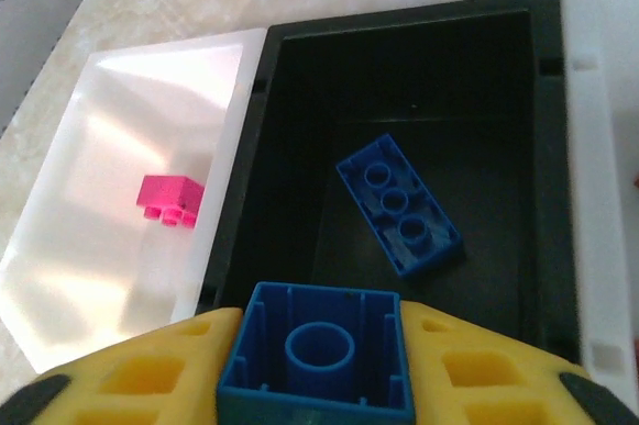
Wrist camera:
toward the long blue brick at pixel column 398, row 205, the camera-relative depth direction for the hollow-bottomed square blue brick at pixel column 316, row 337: farther
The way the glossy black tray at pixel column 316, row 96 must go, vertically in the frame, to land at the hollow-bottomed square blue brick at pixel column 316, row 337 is down.
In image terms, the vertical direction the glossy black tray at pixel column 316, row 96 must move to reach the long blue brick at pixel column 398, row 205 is down.
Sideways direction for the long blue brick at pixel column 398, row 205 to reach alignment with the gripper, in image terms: left.
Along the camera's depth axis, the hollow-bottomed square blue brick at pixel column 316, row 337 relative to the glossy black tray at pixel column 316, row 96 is closer.
